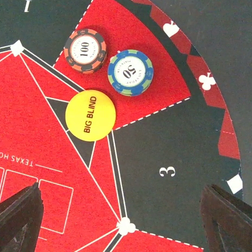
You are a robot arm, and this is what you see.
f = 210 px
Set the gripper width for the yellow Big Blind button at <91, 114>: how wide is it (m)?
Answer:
Best guess: 0.048 meters.
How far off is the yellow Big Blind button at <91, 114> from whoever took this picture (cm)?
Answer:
I'd say 19.9 centimeters.
